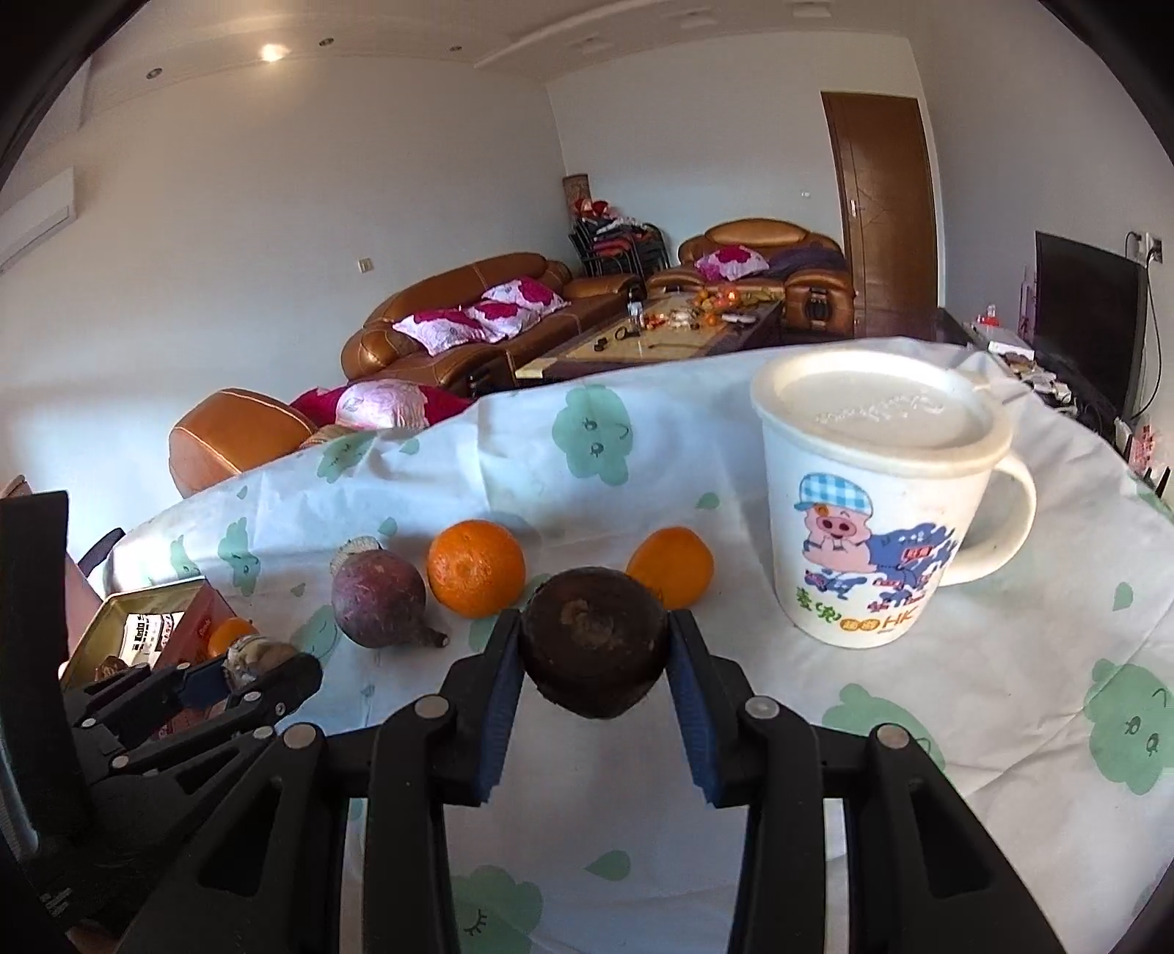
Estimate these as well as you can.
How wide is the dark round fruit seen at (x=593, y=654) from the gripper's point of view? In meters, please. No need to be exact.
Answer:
0.04 m
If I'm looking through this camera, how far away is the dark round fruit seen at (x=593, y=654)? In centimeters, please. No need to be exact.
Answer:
10 cm
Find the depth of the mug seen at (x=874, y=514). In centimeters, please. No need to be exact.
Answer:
11 cm
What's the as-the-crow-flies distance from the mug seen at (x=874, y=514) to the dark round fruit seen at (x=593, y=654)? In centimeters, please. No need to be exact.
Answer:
9 cm
